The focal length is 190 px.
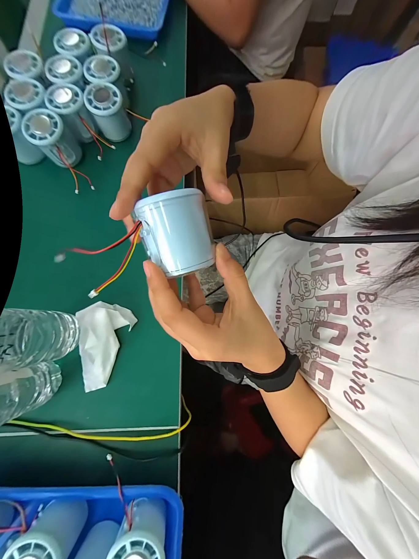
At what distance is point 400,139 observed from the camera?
0.173 meters

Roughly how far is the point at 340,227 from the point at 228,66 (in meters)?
0.647

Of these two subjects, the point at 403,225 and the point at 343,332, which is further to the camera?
the point at 343,332

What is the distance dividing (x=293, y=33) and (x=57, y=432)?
3.289 ft

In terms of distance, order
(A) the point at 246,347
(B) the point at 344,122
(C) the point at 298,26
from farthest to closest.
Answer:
(C) the point at 298,26, (B) the point at 344,122, (A) the point at 246,347

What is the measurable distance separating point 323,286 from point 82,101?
1.475ft

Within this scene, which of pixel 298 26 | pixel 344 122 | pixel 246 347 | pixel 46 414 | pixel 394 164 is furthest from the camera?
pixel 298 26

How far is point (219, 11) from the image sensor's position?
0.480 meters

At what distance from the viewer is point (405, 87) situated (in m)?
0.172

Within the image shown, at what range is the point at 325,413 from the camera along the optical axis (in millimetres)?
243

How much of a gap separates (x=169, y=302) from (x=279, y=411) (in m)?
0.229

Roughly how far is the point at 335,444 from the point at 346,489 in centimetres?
3.4

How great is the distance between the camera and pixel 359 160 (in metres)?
0.215

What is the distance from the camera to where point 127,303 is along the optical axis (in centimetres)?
29.8

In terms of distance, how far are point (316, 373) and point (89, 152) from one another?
50.2cm

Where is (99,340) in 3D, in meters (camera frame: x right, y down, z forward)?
(-0.156, 0.086, 0.274)

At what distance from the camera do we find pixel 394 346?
0.166 metres

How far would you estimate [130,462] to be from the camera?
0.810ft

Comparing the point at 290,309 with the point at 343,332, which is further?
the point at 290,309

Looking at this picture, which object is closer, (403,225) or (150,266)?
(150,266)

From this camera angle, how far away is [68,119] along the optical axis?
0.311 m

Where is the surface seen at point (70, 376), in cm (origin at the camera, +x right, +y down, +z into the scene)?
(-19.6, 13.8, 27.4)

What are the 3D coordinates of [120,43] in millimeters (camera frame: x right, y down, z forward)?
(-156, -412, 339)
